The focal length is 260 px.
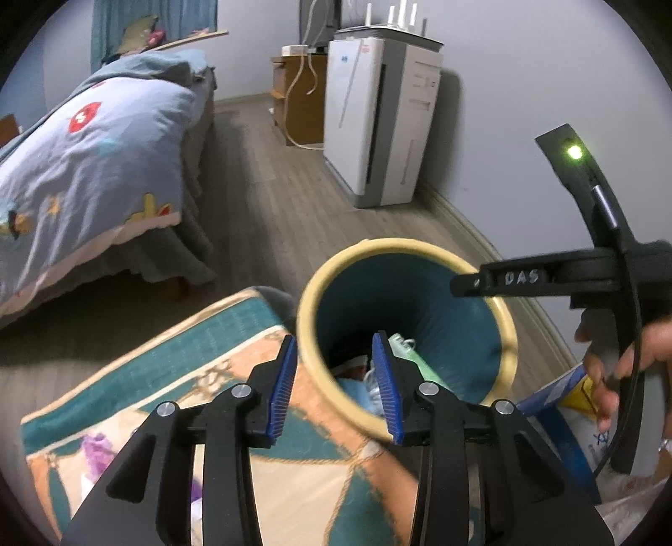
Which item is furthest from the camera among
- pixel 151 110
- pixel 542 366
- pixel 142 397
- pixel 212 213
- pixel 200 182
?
pixel 200 182

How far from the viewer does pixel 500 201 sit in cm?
59.8

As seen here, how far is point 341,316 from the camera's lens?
1.212 feet

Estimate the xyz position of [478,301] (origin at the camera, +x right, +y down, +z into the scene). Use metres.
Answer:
(0.196, 0.032, 0.318)

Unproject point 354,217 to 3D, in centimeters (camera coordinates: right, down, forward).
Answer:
(6.1, -19.7, 82.8)

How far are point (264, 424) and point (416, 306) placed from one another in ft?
1.241

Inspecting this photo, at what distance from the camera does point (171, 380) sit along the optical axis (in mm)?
227

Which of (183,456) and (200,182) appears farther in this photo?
(200,182)

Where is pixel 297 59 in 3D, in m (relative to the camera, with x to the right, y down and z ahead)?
(-0.179, -1.015, 0.876)

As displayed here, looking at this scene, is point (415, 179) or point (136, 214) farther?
point (415, 179)

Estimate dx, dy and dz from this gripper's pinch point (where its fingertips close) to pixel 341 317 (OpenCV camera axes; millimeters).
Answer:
(8, 23, 241)

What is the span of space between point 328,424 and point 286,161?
1133 millimetres

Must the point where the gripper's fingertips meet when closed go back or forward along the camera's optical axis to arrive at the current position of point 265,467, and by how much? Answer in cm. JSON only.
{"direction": "forward", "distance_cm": 5.5}

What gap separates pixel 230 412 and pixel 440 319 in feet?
1.266

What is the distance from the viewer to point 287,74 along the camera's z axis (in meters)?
0.932

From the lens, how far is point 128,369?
8.72 inches

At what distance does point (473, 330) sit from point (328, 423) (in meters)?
0.239

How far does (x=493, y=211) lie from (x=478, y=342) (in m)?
0.500

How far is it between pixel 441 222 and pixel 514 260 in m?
0.808

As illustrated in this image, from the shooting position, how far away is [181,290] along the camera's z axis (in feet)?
1.806

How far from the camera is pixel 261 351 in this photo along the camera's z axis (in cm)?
26.2

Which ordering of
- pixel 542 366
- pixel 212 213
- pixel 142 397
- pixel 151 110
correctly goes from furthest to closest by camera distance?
pixel 212 213
pixel 542 366
pixel 151 110
pixel 142 397

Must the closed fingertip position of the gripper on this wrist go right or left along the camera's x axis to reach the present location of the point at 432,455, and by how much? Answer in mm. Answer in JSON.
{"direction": "right", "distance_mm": 24}

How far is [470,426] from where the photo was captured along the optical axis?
0.202ft

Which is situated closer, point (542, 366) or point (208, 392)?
point (208, 392)

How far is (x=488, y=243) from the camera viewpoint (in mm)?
678

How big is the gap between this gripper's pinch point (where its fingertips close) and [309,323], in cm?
12.9
